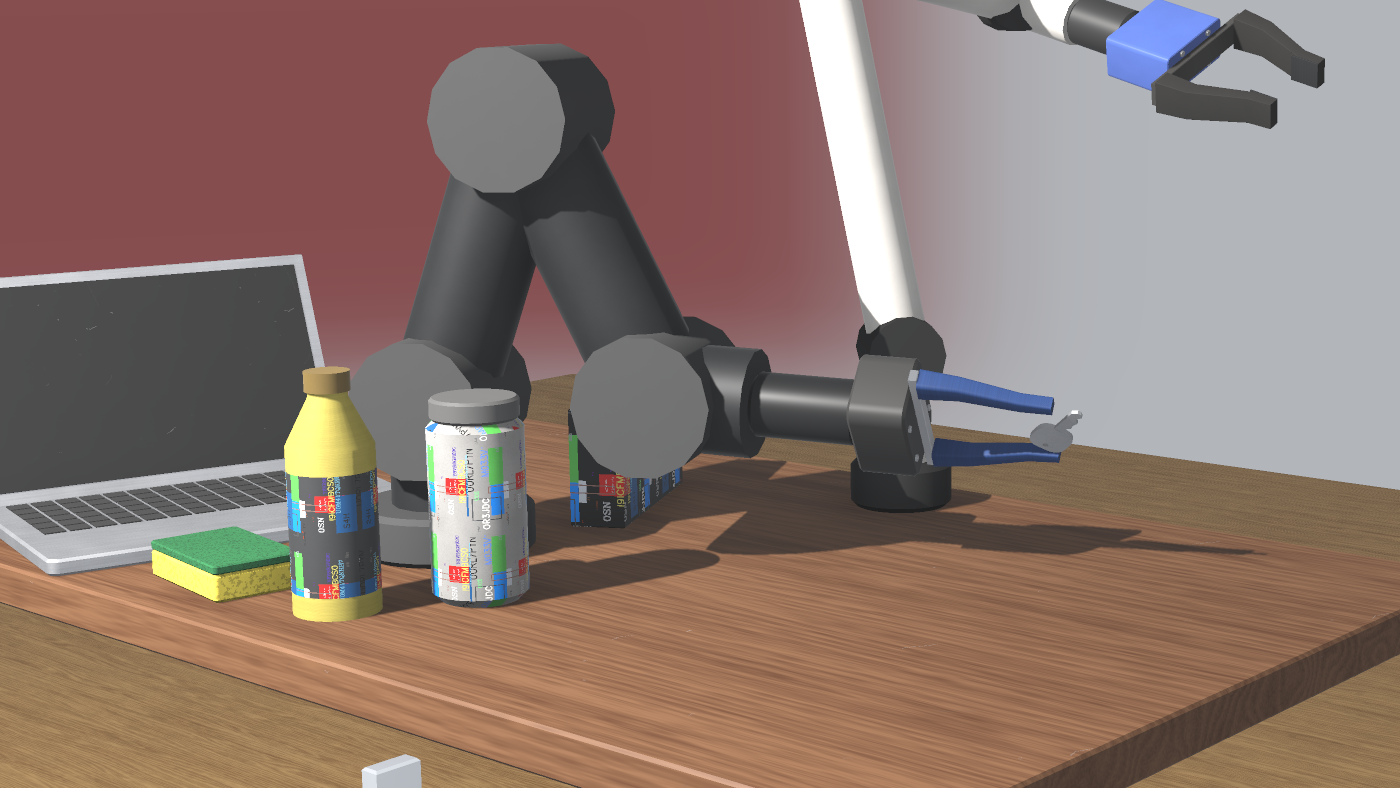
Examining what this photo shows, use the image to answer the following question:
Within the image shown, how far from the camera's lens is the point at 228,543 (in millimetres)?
1539

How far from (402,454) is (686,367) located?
0.214 metres

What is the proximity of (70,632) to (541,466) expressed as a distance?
10.448ft

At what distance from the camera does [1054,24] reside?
5.989ft

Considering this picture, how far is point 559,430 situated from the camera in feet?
6.762

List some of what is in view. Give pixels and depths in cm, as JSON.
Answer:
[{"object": "jar", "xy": [477, 497], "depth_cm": 143.8}, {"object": "laptop", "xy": [149, 405], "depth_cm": 180.9}]

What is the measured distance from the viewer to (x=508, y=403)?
1.443 m

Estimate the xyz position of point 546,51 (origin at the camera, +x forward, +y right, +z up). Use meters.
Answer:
(1.532, -0.105, 0.235)

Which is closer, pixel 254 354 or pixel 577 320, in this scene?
pixel 577 320

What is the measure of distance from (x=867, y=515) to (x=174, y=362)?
58.6 cm

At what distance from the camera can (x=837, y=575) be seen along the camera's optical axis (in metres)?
1.521

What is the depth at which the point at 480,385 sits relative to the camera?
5.090 ft

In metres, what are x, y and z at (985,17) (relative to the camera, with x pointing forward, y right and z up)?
(1.879, 0.240, 0.317)

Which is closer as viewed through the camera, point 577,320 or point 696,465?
point 577,320

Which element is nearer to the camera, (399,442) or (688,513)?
(399,442)

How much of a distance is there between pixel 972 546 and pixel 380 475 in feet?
1.786

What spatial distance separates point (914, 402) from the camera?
1490 millimetres

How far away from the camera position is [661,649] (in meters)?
1.355
